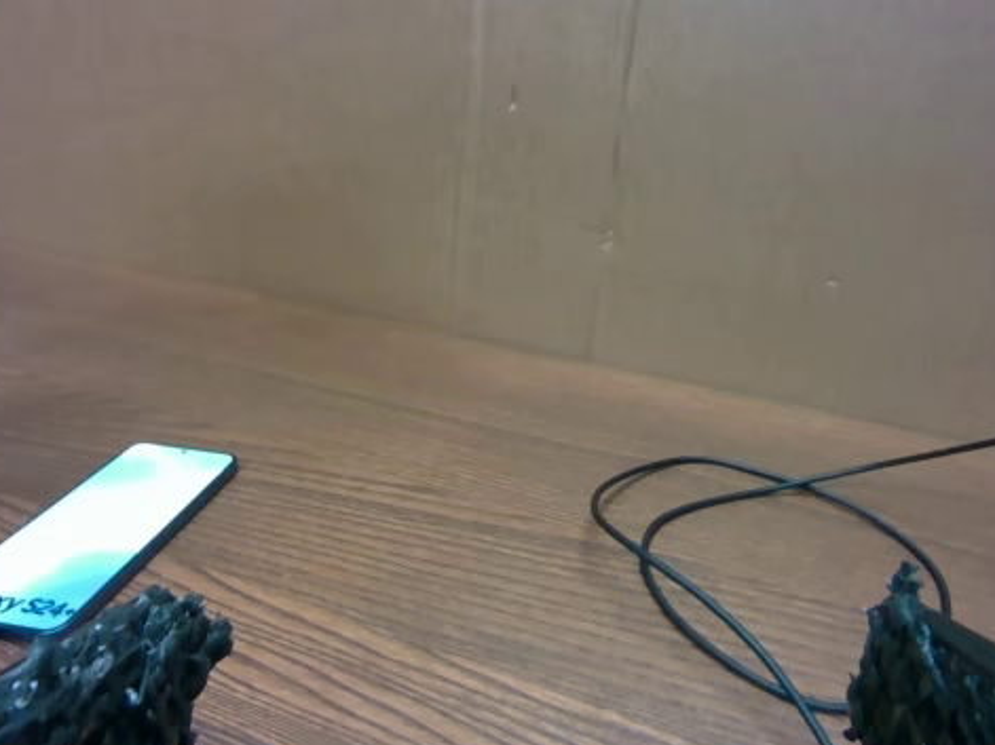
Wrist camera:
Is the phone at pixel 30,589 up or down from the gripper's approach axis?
Go down.
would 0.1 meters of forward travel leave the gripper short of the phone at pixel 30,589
Yes.
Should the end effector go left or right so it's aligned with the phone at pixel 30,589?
Going by the photo, left.
